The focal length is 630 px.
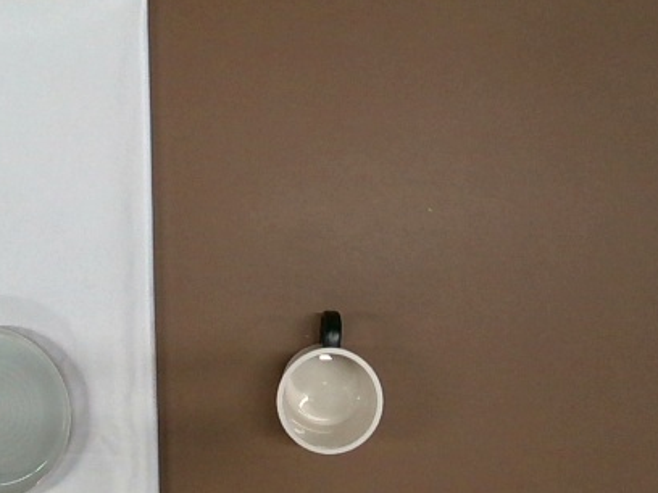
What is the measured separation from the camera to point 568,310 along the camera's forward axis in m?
0.653

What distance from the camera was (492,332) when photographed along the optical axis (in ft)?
2.126

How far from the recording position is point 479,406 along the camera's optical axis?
644 millimetres

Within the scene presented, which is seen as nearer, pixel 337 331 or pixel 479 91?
pixel 337 331

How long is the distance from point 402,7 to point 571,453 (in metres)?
0.488

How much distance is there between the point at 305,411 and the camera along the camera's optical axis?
63.1 centimetres

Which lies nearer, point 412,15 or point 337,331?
point 337,331

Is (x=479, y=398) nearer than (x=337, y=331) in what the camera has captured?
No

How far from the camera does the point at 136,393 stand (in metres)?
0.625

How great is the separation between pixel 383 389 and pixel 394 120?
27.5 centimetres

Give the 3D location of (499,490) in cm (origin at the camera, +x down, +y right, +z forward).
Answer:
(25.2, 17.4, 64.1)

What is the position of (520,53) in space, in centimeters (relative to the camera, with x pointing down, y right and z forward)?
(-19.3, 19.1, 66.3)

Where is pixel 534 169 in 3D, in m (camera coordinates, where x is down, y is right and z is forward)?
(-0.076, 0.206, 0.658)

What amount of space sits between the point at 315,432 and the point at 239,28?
420 millimetres

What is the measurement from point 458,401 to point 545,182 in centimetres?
24.0

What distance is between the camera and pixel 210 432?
0.628m

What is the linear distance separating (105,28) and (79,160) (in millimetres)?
139

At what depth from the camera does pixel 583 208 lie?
2.161 ft

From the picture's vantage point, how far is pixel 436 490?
0.637m

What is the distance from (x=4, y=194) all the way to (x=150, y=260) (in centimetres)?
17.0

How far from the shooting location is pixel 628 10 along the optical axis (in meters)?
0.671
